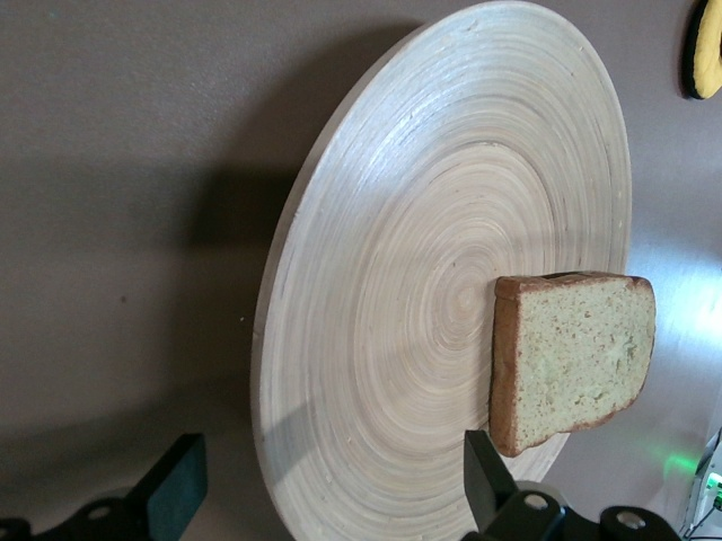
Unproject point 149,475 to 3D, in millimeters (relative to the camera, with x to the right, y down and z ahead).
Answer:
(-60, 56, 121)

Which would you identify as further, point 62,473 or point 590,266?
point 590,266

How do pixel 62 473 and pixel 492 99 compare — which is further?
pixel 492 99

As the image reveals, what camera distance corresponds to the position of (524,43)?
0.201 metres

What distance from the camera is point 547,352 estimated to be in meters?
0.279

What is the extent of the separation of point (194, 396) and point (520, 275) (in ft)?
0.694

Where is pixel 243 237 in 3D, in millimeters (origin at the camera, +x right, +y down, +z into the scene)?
(-49, -15, 176)

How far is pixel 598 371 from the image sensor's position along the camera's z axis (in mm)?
303

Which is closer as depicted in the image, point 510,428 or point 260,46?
point 260,46

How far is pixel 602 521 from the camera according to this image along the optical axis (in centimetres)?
9.7

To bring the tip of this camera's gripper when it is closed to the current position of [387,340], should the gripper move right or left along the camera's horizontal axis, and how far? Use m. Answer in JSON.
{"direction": "right", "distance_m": 0.022}

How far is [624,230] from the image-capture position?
1.031ft

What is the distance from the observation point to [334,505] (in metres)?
0.192

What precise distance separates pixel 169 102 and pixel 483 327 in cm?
21.2

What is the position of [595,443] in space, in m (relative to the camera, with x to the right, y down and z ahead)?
(0.267, 0.195, 0.502)

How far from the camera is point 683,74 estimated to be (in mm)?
428

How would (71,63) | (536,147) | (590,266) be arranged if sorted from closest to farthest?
(71,63)
(536,147)
(590,266)

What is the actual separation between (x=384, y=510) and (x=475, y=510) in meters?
0.107

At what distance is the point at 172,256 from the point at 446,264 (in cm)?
14.0

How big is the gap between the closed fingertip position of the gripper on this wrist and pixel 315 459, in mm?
24

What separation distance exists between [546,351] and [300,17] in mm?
233

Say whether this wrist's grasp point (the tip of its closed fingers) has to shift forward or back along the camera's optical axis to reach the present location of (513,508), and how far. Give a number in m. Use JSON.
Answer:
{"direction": "back", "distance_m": 0.062}

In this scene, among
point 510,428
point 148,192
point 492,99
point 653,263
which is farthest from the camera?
point 653,263

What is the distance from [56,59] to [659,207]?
1.742ft

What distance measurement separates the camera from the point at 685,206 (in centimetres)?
52.6

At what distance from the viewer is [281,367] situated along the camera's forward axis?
0.498 ft

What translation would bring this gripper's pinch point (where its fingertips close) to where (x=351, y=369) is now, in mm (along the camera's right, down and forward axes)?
(4, -19, 37)
